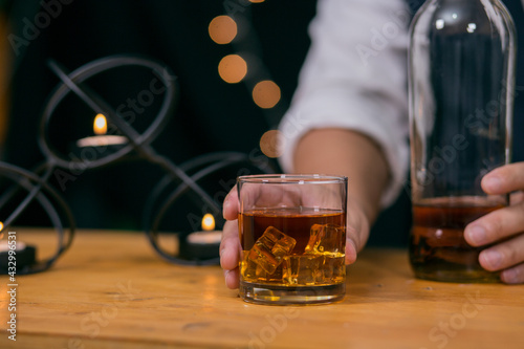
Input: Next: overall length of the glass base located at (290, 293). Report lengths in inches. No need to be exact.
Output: 3
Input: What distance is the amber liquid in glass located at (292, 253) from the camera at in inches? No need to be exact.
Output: 23
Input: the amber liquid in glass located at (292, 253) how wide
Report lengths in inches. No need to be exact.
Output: 3
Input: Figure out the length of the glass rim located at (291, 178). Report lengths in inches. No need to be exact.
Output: 3
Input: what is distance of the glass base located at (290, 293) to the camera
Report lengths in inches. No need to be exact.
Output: 23
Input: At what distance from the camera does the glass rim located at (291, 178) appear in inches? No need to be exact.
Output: 24
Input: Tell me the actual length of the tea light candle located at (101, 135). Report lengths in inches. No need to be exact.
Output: 2
